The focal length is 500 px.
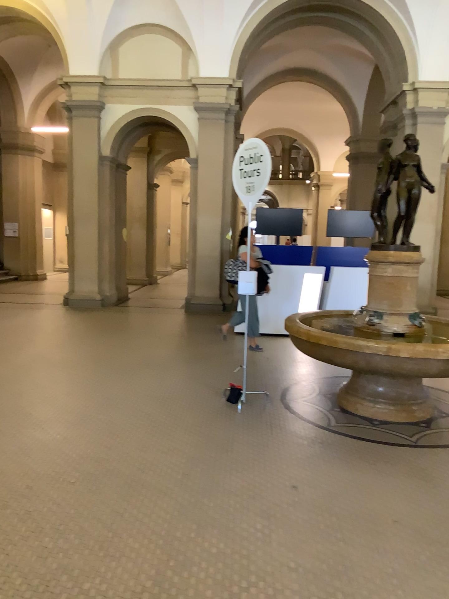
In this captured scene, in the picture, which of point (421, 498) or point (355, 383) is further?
point (355, 383)

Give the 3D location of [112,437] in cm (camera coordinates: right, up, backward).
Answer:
(-85, -111, -382)

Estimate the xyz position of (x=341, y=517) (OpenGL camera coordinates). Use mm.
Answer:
(673, -1279, -2838)

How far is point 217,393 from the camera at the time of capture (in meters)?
4.99

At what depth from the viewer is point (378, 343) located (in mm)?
4039

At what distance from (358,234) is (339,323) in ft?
2.92

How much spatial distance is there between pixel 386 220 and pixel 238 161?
58.6 inches

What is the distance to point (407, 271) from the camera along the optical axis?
457cm

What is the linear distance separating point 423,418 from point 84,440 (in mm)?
2819

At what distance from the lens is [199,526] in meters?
2.70

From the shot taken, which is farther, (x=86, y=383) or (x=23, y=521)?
(x=86, y=383)

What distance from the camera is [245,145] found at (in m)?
4.64

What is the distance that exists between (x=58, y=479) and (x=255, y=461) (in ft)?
4.34

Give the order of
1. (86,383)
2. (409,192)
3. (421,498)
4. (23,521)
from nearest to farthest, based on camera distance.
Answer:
1. (23,521)
2. (421,498)
3. (409,192)
4. (86,383)

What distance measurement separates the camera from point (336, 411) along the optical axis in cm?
447

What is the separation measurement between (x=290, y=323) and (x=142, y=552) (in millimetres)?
2581

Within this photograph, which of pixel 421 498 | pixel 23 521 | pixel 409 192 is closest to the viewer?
pixel 23 521

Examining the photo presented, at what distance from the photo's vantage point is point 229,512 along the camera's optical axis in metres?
2.85

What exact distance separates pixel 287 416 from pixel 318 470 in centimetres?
98

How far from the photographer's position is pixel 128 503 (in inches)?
115

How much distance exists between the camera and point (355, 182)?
4.97 meters

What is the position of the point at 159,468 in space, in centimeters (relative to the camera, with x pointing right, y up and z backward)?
(-44, -118, -336)
